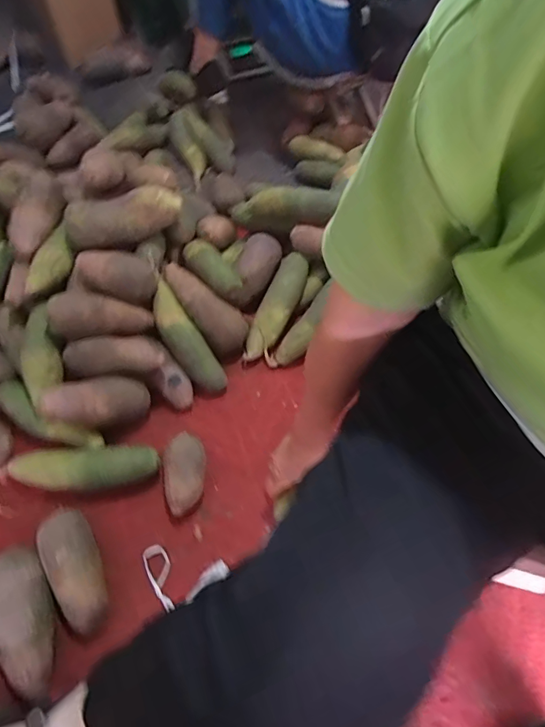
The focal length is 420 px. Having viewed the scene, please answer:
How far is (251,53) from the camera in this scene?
1.272 meters

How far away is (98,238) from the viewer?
0.701m

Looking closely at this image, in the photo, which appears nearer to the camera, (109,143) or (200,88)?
(109,143)

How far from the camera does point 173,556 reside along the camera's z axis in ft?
1.938

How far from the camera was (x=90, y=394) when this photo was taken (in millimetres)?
612

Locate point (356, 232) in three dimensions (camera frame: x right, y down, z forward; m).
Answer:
(0.062, -0.096, 0.314)

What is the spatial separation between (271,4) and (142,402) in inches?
32.77

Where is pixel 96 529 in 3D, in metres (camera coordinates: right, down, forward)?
(-0.248, 0.235, 0.593)

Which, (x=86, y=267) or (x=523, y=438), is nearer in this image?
(x=523, y=438)

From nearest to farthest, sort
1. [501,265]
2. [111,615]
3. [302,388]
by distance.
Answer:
[501,265] → [111,615] → [302,388]

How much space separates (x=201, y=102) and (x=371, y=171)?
43.19 inches

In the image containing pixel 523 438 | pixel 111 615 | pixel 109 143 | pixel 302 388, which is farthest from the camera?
pixel 109 143

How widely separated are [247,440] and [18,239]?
1.755ft

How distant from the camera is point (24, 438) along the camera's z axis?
67.1 centimetres

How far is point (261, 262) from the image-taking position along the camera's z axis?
2.535 feet

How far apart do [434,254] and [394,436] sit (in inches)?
6.50

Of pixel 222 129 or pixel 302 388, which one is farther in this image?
pixel 222 129

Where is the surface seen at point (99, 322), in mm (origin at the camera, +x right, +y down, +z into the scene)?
(-281, -65, 686)

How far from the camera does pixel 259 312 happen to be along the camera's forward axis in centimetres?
76.3

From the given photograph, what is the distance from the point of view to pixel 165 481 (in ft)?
1.982

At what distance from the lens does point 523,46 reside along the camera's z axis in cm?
16.5

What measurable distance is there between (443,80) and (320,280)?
0.606m
